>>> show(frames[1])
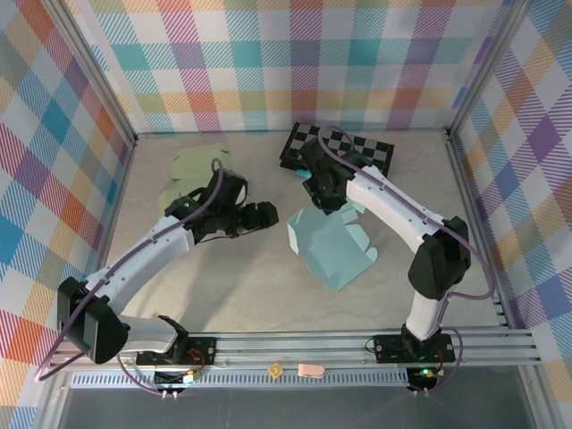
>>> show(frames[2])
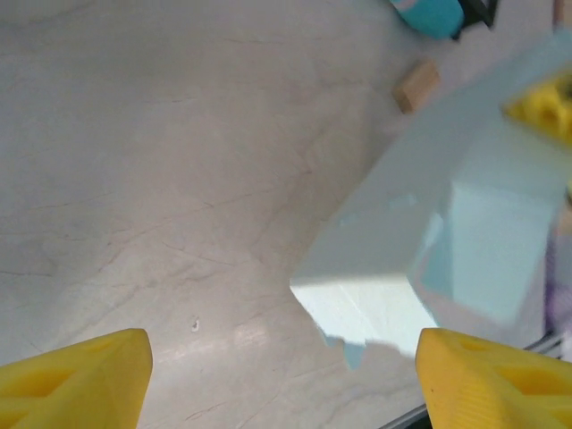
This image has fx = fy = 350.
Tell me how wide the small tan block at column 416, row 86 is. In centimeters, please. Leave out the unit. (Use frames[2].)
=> 3.4
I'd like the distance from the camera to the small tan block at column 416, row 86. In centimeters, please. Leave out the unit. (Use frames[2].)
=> 36.4
